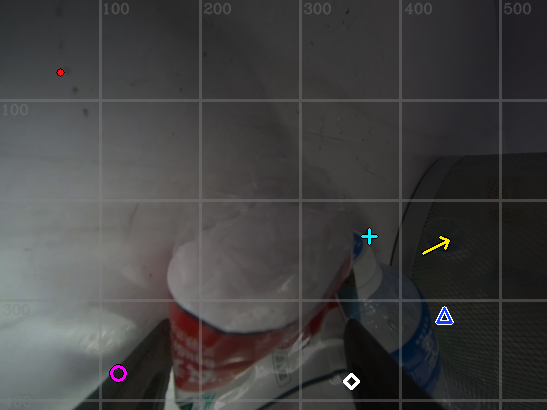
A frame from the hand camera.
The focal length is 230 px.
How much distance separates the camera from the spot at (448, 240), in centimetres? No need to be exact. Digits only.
19
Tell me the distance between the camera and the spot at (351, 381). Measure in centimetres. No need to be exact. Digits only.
9
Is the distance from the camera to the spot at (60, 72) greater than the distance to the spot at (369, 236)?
No
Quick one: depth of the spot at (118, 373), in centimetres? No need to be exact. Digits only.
6
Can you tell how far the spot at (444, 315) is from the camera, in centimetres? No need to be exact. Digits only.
19
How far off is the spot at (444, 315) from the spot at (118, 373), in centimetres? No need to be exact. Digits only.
23
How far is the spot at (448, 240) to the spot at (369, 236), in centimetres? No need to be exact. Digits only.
6
